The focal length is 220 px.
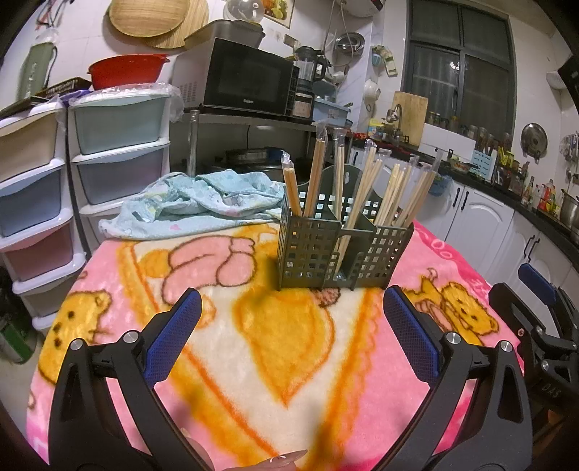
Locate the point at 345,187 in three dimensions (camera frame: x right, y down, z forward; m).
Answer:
(0.082, -0.062, 0.313)

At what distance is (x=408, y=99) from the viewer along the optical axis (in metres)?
1.494

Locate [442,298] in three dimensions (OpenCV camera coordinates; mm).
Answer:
(265, 117, 307)

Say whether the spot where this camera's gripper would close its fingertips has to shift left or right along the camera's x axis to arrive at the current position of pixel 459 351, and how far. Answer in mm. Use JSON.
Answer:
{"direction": "right", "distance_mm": 61}

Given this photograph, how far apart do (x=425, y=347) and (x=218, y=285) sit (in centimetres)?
26.0

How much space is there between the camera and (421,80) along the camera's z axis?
1.495 metres

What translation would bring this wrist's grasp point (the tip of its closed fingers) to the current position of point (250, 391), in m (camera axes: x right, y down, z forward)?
(-0.034, 0.109, 0.030)

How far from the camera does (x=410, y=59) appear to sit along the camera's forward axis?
4.681 feet

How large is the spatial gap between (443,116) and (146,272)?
2241 mm

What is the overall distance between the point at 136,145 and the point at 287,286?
60.0 cm

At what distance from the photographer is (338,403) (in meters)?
0.157

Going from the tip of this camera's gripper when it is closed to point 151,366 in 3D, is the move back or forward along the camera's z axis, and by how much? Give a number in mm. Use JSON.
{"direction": "back", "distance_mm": 76}

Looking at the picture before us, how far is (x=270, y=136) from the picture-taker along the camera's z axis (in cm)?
136.0

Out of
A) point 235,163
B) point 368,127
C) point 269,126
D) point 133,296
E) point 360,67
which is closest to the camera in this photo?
point 133,296

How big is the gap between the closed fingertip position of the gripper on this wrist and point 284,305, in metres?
0.148

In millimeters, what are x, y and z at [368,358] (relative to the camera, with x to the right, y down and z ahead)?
(87, 140, 205)

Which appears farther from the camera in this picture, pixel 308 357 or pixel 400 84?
pixel 400 84

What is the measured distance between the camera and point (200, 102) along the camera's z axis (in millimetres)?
603

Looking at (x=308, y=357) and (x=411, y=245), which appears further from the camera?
(x=411, y=245)

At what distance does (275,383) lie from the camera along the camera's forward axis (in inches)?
6.77

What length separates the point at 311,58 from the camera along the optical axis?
2.926 feet

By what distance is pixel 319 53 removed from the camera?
861 mm

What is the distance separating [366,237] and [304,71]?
1034 mm

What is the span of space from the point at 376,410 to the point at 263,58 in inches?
38.66

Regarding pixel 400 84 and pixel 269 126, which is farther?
pixel 400 84

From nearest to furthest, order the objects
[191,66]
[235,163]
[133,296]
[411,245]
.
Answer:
[133,296]
[411,245]
[191,66]
[235,163]

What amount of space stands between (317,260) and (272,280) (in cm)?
7.2
